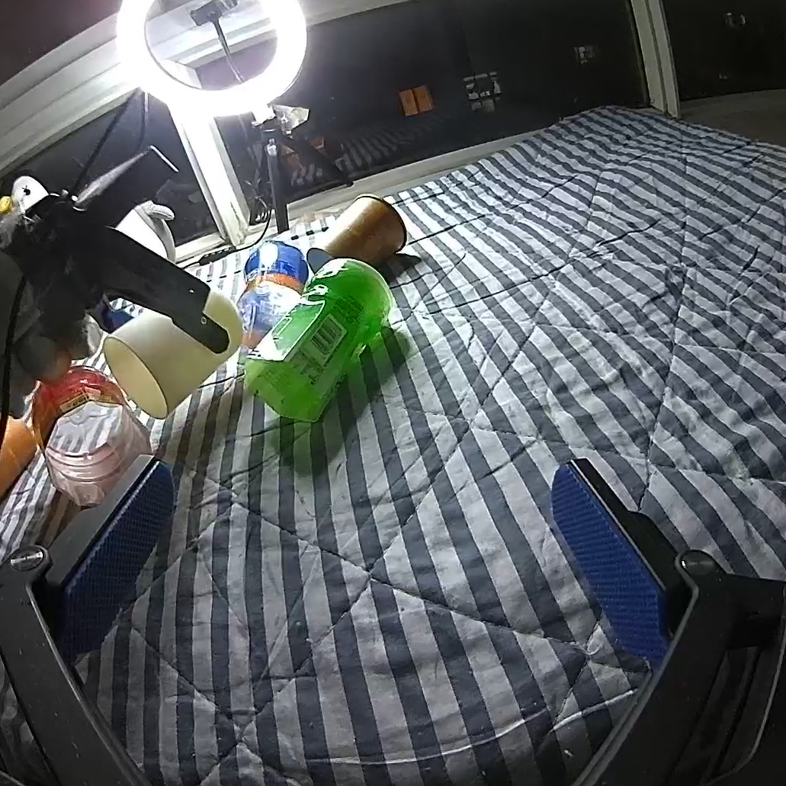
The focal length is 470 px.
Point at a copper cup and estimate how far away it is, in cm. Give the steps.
Location: (368, 232)
Endpoints: (336, 221), (380, 263)
Apparent size = √((380 − 336)² + (263 − 221)²) = 61 px
True size ≈ 6.2 cm
Distance from the camera = focal length × true size ÷ apparent size = 470 × 6.2 ÷ 61 = 47.8 cm
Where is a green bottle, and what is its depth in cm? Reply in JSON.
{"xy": [296, 367], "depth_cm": 28.9}
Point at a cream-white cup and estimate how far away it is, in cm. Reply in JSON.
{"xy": [157, 363], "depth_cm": 30.6}
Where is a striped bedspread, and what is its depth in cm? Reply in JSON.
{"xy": [720, 318], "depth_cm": 25.6}
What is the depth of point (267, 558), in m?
0.227
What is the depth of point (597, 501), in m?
0.090
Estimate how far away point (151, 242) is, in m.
0.704
